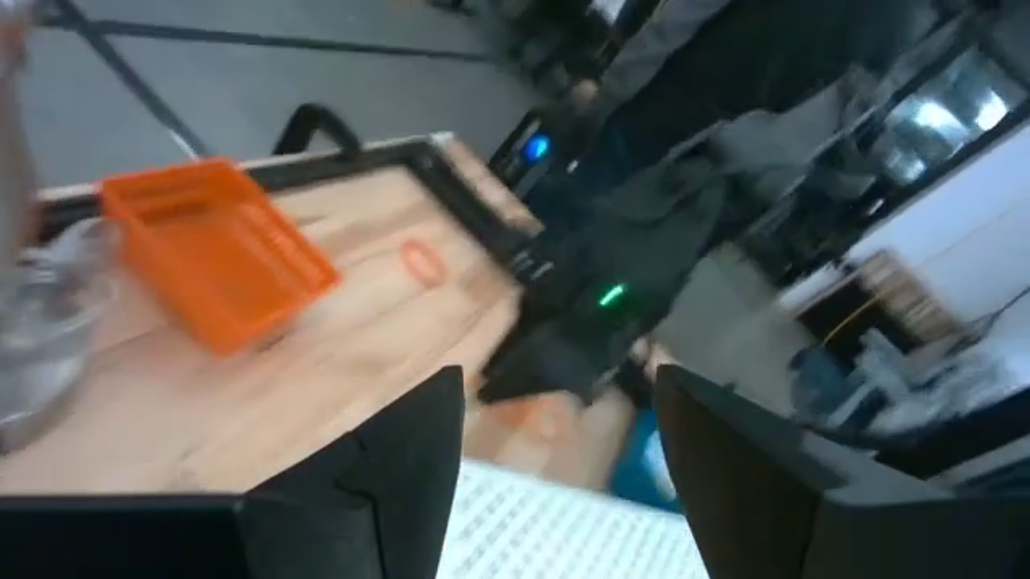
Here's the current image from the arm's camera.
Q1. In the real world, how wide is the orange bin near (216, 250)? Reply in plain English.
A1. roughly 158 mm

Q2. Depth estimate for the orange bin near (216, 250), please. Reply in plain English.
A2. Depth: 451 mm.

